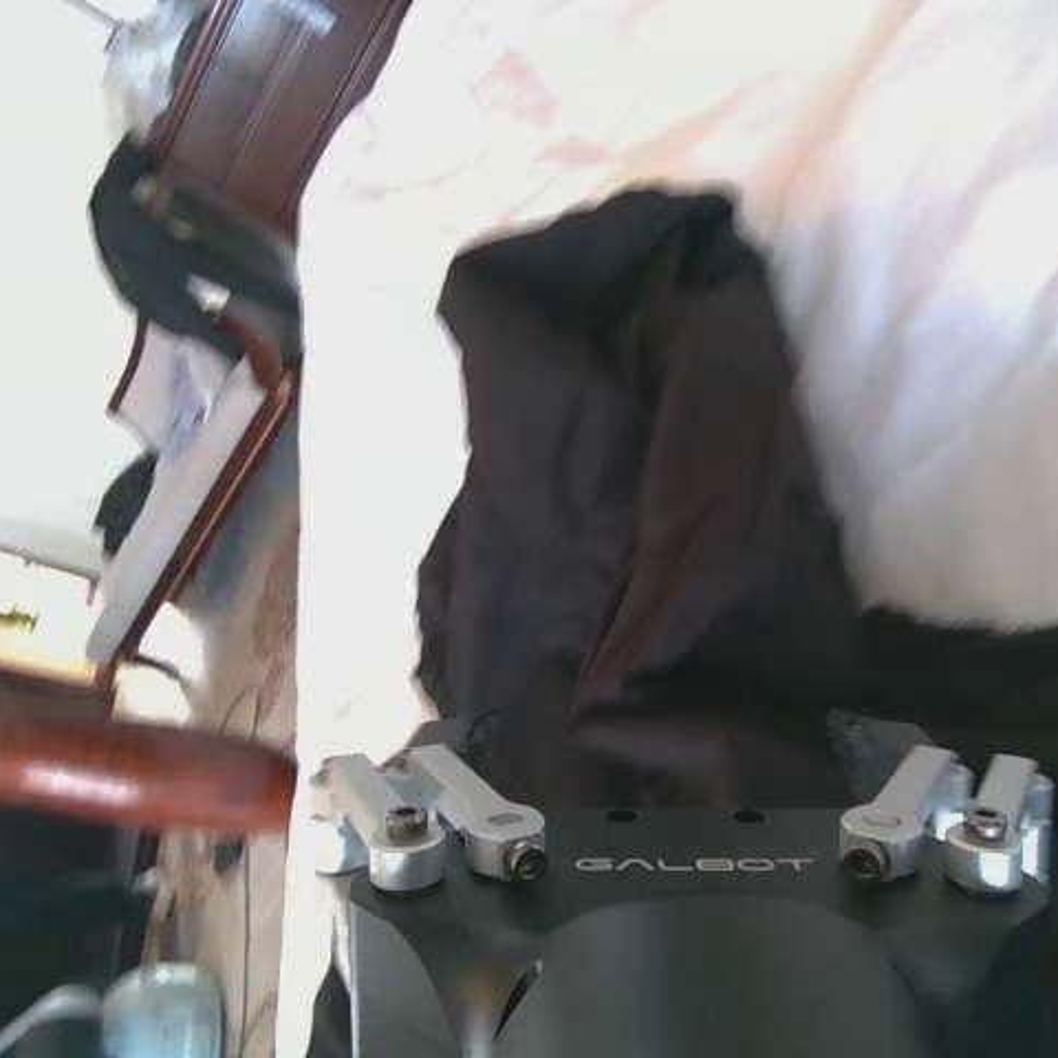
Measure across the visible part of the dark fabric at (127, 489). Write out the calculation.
Actual span ~ 41.1 cm
Edges: (104, 538), (146, 453)
Apparent span = sqrt((146 - 104)**2 + (538 - 453)**2) = 95 px
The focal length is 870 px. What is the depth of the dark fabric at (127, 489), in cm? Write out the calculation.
Depth = focal length * actual span / apparent span = 870 * 41.1 / 95 = 376.4 cm
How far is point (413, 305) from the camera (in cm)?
83.2
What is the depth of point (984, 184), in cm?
35.2
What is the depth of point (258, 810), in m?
0.83
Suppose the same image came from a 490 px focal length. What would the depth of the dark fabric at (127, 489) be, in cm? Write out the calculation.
Depth = focal length * actual span / apparent span = 490 * 41.1 / 95 = 212.0 cm
